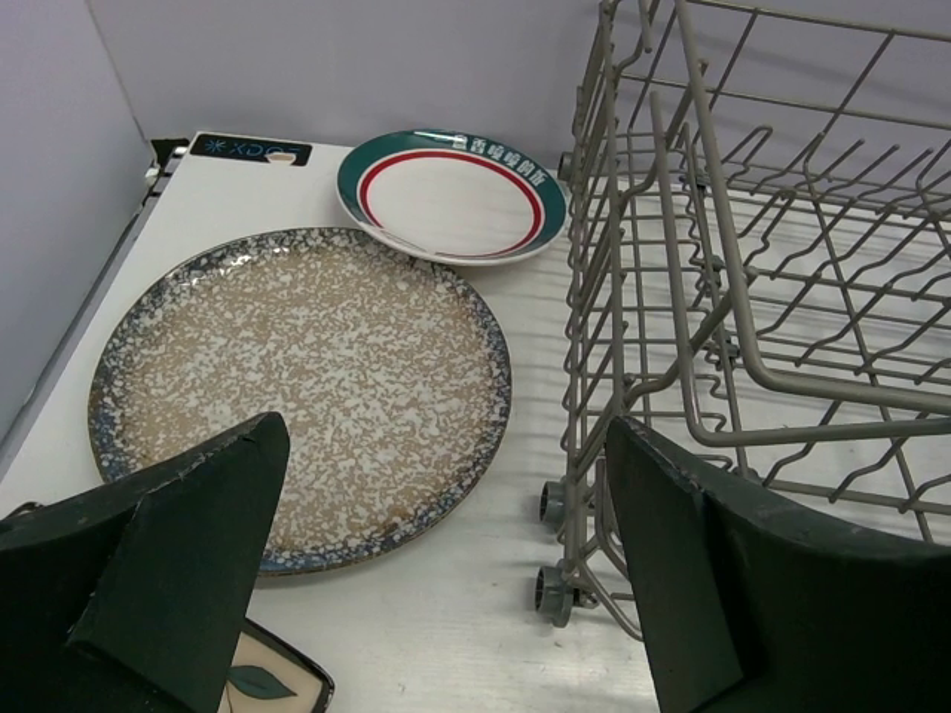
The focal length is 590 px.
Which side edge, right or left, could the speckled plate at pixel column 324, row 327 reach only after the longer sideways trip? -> Right
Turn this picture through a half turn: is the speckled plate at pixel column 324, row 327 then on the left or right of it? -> Right
